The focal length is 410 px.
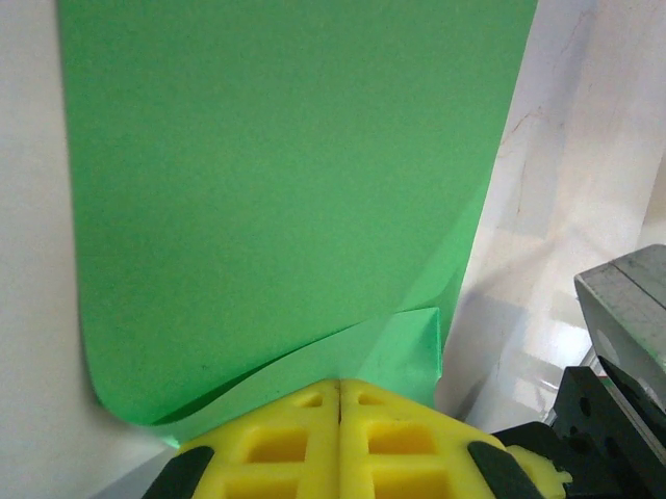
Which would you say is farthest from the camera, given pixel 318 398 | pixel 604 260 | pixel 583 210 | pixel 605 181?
pixel 604 260

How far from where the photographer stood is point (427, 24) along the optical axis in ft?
0.257

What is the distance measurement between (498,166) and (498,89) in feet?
0.098

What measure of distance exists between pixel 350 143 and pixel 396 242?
28mm

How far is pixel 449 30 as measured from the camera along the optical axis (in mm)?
84

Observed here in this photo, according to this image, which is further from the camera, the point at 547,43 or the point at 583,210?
the point at 583,210

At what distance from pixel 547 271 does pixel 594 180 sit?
0.074 m

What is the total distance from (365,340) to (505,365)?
132 mm

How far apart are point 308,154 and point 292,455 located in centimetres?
5.3

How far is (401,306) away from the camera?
0.101 m

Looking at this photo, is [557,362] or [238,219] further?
[557,362]

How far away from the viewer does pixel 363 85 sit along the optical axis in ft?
0.231

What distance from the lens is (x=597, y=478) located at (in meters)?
0.123

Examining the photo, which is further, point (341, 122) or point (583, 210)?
point (583, 210)

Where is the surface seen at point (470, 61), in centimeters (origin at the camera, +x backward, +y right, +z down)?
(-9.3, 3.1, -4.3)

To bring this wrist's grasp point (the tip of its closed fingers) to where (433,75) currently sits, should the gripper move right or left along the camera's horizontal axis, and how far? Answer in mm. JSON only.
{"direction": "right", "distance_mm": 19}

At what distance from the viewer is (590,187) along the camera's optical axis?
23.6cm

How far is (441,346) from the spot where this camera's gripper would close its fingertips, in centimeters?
5.0

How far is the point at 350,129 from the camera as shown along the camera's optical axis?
0.233 feet

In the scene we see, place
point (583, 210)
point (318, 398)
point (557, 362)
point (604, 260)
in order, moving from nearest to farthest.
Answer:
point (318, 398) → point (583, 210) → point (557, 362) → point (604, 260)

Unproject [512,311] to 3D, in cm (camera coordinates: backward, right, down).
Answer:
(-18.3, 8.0, 2.8)

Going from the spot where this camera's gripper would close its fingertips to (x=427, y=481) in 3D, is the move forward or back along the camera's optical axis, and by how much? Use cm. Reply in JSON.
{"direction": "back", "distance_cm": 3.5}

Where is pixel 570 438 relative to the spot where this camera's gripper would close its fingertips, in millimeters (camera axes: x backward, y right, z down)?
(-41, 77, 28)

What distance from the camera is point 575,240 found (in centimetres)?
24.4

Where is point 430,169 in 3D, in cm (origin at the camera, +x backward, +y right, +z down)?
(-9.4, 2.2, -1.8)

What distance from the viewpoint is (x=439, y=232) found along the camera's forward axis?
10.4 cm

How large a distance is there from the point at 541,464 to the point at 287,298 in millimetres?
109
